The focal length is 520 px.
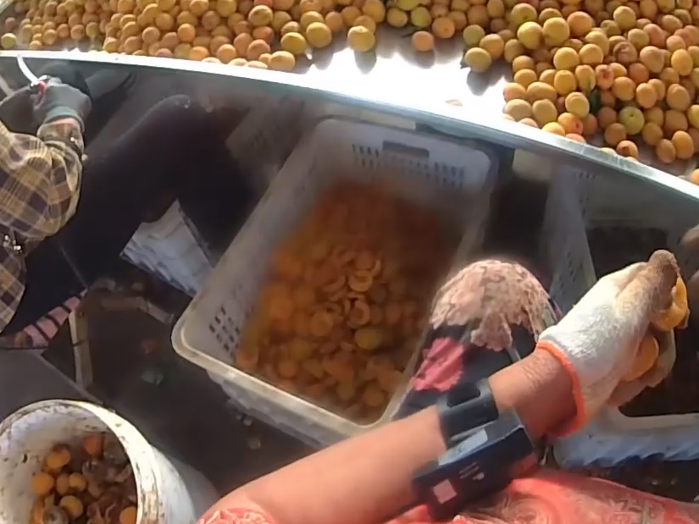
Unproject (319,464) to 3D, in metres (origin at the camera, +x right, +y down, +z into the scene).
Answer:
(-0.014, 0.127, 0.312)

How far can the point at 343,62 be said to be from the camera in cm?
94.1

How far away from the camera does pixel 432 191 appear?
991 millimetres

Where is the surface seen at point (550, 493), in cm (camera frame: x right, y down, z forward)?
(12.6, 13.0, 26.7)

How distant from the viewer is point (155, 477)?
22.97 inches

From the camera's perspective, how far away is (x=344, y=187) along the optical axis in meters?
1.072

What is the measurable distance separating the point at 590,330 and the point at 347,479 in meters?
0.171

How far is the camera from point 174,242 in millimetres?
956

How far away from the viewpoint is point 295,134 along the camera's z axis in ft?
3.760

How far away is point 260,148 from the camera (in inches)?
41.77

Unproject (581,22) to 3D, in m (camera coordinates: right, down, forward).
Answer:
(0.403, -0.375, 0.725)

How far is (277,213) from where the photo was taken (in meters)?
0.895

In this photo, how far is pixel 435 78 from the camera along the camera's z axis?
0.921 metres

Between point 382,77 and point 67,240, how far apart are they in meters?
0.597

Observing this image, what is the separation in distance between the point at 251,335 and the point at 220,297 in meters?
0.126
